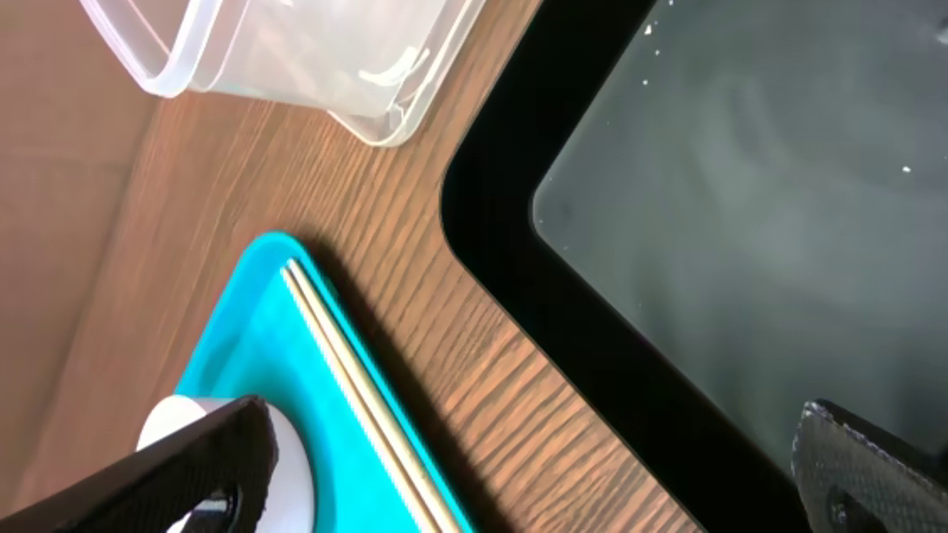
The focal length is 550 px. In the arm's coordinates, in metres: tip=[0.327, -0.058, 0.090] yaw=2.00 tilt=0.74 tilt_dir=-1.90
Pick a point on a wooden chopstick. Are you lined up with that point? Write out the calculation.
Wooden chopstick: pixel (377, 437)
Going straight down, the gripper lands at: (703, 348)
Error right in the picture ≈ -0.147 m
Error up in the picture ≈ -0.055 m
Picture right, in the arm's axes = (cos(yaw), sin(yaw)) = (cos(2.00), sin(2.00)) = (-0.416, 0.909)
Picture up, in the arm's axes = (-sin(yaw), cos(yaw)) = (-0.909, -0.416)
Move = error right * picture right + error up * picture up = -0.147 * (-0.416, 0.909) + (-0.055) * (-0.909, -0.416) = (0.111, -0.111) m
New position = tip + move = (0.327, -0.058) + (0.111, -0.111) = (0.438, -0.169) m
Distance to move = sqrt(0.111^2 + (-0.111)^2) = 0.157 m
Lined up (within 0.02 m)? 0.157 >= 0.02, so no
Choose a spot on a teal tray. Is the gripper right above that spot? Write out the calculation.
Teal tray: pixel (257, 356)
Going straight down, the gripper lands at: (703, 348)
Error right in the picture ≈ -0.268 m
Error up in the picture ≈ -0.032 m
Picture right, in the arm's axes = (cos(yaw), sin(yaw)) = (cos(2.00), sin(2.00)) = (-0.416, 0.909)
Picture up, in the arm's axes = (-sin(yaw), cos(yaw)) = (-0.909, -0.416)
Move = error right * picture right + error up * picture up = -0.268 * (-0.416, 0.909) + (-0.032) * (-0.909, -0.416) = (0.141, -0.230) m
New position = tip + move = (0.327, -0.058) + (0.141, -0.230) = (0.468, -0.288) m
Distance to move = sqrt(0.141^2 + (-0.230)^2) = 0.270 m
Lined up (within 0.02 m)? 0.270 >= 0.02, so no
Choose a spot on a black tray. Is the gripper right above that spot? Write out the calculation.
Black tray: pixel (726, 483)
Going straight down, the gripper lands at: (703, 348)
Error right in the picture ≈ 0.013 m
Error up in the picture ≈ -0.034 m
Picture right, in the arm's axes = (cos(yaw), sin(yaw)) = (cos(2.00), sin(2.00)) = (-0.416, 0.909)
Picture up, in the arm's axes = (-sin(yaw), cos(yaw)) = (-0.909, -0.416)
Move = error right * picture right + error up * picture up = 0.013 * (-0.416, 0.909) + (-0.034) * (-0.909, -0.416) = (0.025, 0.026) m
New position = tip + move = (0.327, -0.058) + (0.025, 0.026) = (0.352, -0.032) m
Distance to move = sqrt(0.025^2 + 0.026^2) = 0.036 m
Lined up (within 0.02 m)? 0.036 >= 0.02, so no
